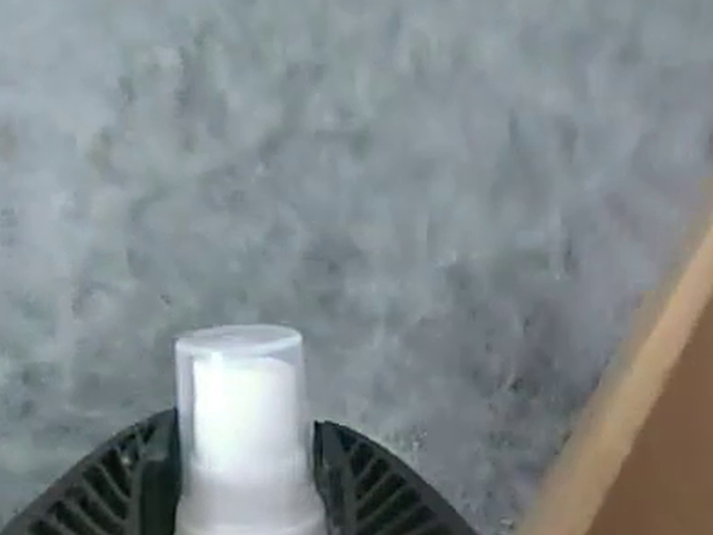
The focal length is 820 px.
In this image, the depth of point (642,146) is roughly 20.4 cm.
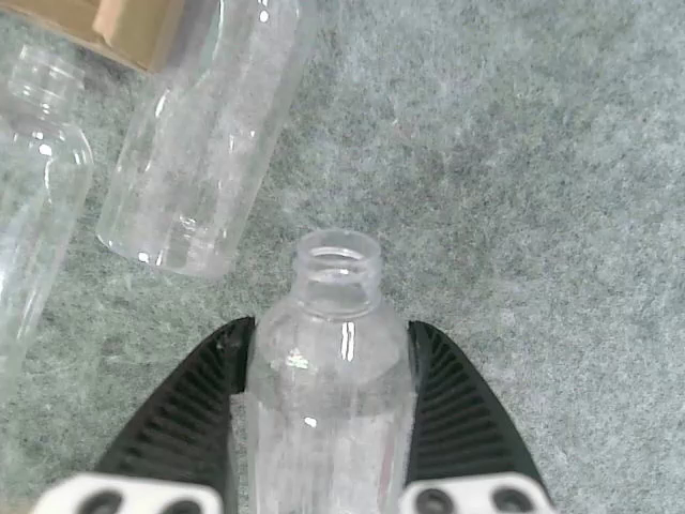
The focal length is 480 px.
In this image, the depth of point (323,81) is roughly 17.5 cm.
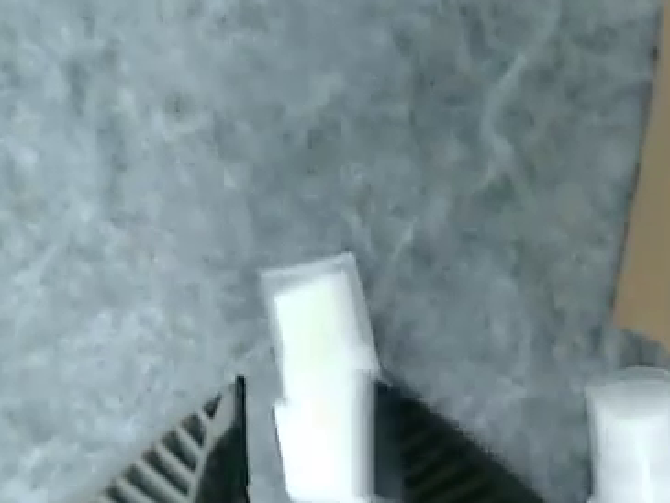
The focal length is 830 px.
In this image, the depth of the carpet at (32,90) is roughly 13.9 cm.
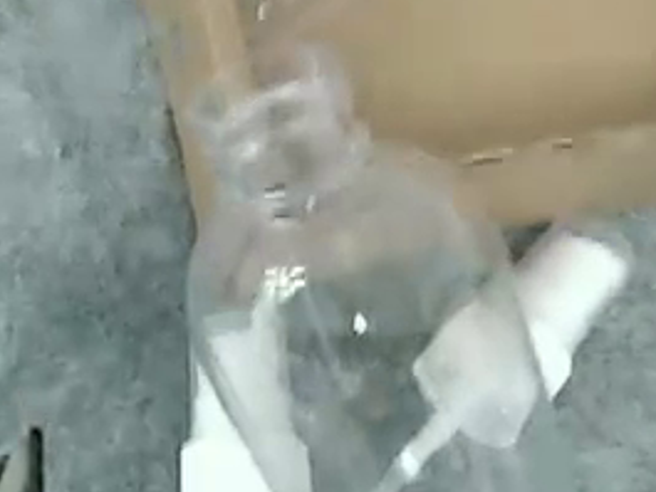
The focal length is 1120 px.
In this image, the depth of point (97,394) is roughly 18.8 cm.
